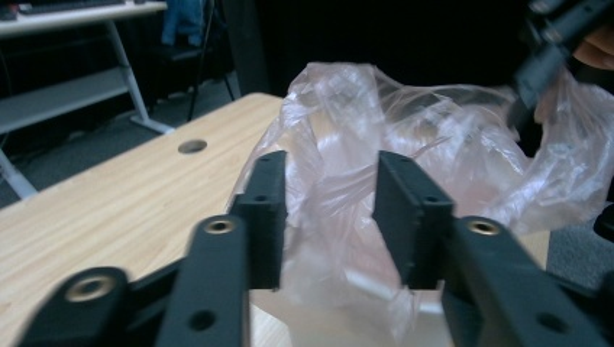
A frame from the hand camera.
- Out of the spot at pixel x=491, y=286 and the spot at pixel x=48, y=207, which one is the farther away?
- The spot at pixel x=48, y=207
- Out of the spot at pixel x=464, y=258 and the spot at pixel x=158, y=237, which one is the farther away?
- The spot at pixel x=158, y=237
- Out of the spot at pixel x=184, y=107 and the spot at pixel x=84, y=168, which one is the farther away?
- The spot at pixel x=184, y=107
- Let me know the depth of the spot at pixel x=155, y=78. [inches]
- ~89.8 inches
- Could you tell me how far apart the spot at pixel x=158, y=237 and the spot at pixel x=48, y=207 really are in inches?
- ~7.3 inches
